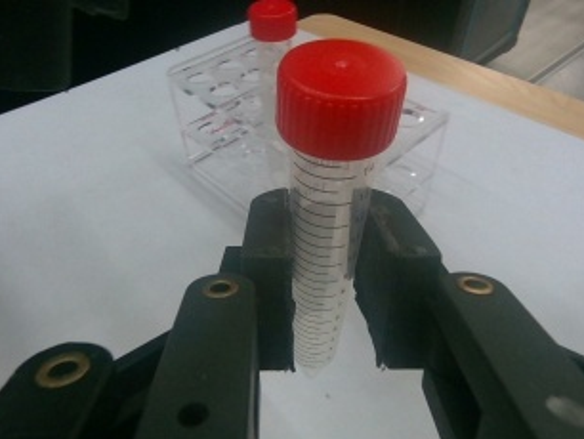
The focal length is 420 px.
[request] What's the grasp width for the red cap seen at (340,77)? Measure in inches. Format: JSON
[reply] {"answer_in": 0.8}
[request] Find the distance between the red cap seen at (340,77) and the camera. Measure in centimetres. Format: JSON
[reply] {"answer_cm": 6.3}
